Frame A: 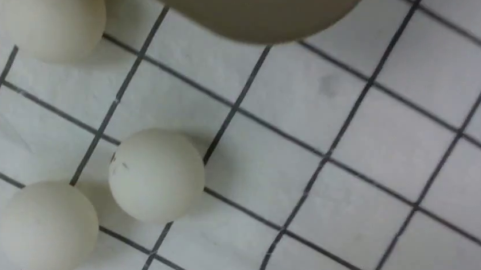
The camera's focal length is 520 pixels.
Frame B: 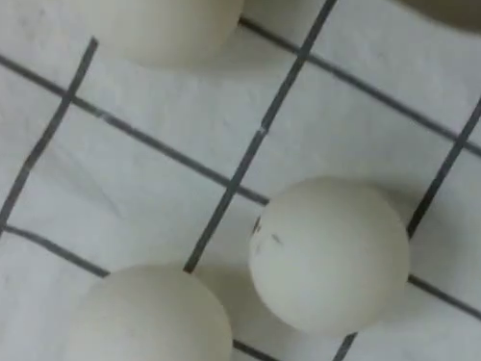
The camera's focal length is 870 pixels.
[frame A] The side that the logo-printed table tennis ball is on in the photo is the left.
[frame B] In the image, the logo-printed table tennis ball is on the right.
